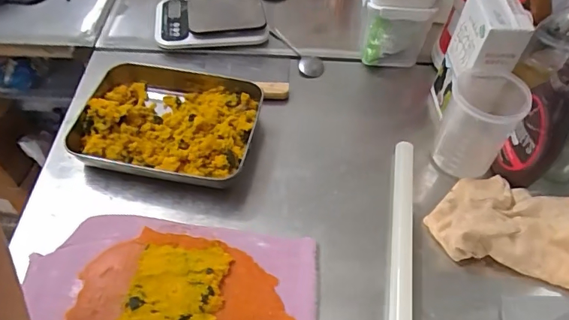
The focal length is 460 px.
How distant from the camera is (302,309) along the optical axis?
21.67 inches

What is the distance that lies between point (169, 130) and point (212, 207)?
5.85 inches

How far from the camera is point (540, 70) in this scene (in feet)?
2.184

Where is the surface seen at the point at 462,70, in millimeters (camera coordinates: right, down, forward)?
(255, -128, 664)

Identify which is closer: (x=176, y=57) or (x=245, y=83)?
(x=245, y=83)

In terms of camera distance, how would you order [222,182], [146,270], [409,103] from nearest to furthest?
[146,270]
[222,182]
[409,103]

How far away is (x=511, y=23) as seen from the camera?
587mm

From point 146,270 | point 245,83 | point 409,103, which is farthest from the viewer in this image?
point 409,103

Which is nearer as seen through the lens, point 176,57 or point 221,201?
point 221,201

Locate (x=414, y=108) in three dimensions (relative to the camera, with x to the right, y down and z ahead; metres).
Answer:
(0.234, -0.092, 0.832)

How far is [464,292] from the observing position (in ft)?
1.912

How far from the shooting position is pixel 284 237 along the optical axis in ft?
2.021

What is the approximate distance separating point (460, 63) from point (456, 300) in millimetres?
335

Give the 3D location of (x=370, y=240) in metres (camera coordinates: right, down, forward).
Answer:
(0.116, 0.107, 0.623)

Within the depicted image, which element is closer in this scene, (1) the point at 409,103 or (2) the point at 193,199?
(2) the point at 193,199

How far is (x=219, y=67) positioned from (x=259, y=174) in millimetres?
265

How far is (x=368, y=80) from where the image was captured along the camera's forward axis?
842 mm

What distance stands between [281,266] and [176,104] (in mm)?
324

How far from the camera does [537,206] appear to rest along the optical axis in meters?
0.631

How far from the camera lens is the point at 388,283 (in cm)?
58.4

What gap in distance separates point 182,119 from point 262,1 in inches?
12.92

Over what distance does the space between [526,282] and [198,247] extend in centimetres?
41.9

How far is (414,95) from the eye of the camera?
82.8 cm
